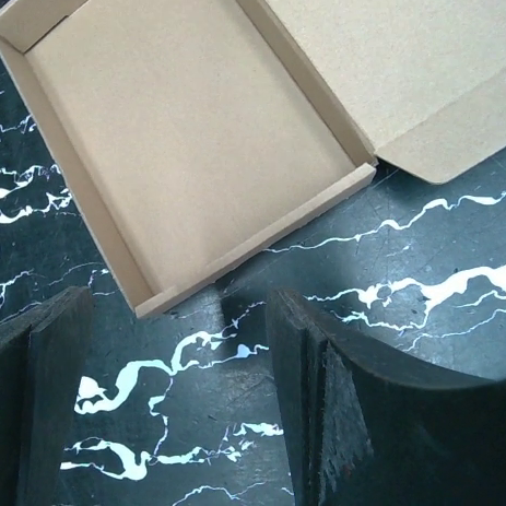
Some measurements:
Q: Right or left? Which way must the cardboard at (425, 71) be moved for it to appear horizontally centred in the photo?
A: Left.
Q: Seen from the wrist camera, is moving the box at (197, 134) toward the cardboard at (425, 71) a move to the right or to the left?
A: Right.
